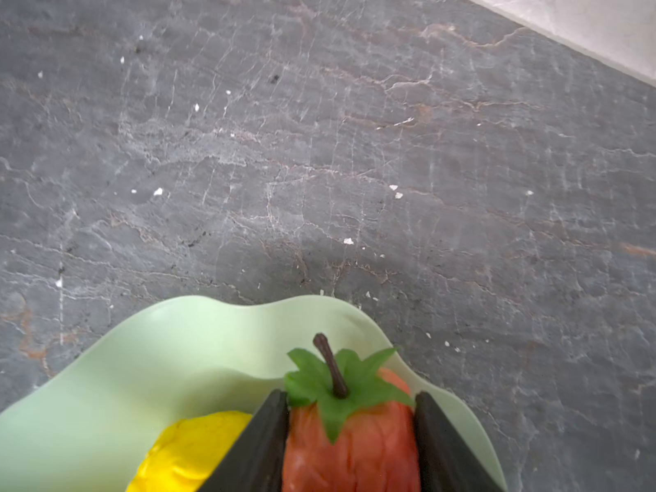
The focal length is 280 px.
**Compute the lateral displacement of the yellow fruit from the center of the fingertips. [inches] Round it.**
3 inches left, approximately.

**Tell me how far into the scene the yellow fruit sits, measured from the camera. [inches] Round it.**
Roughly 4 inches from the viewpoint.

